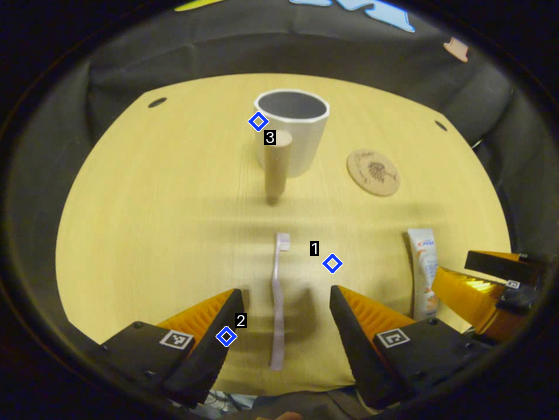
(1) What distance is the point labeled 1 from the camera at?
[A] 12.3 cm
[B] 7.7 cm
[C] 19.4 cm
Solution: [C] 19.4 cm
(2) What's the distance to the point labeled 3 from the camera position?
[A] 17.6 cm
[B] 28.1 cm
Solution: [A] 17.6 cm
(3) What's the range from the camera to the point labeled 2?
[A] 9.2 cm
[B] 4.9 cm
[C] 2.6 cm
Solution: [A] 9.2 cm
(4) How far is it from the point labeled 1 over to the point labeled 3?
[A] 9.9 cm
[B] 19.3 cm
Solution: [B] 19.3 cm
